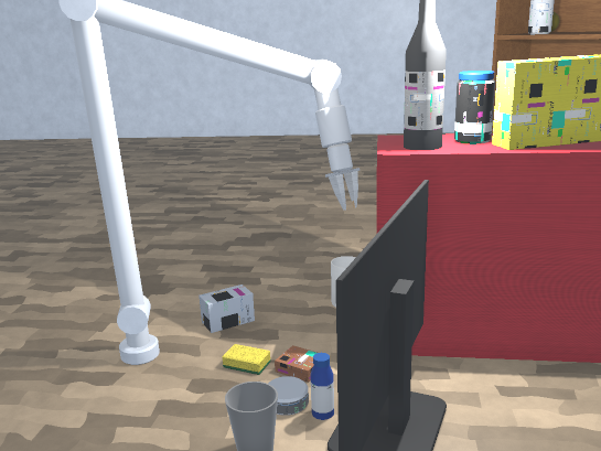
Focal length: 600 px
* **the can at (290, 395) ↔ the sponge at (246, 358) distance:** 17.3 centimetres
* **depth at point (99, 72):** 112.2 centimetres
* **viewer distance to the sponge at (246, 358):** 125.7 centimetres
* **estimated depth of point (21, 317):** 154.3 centimetres
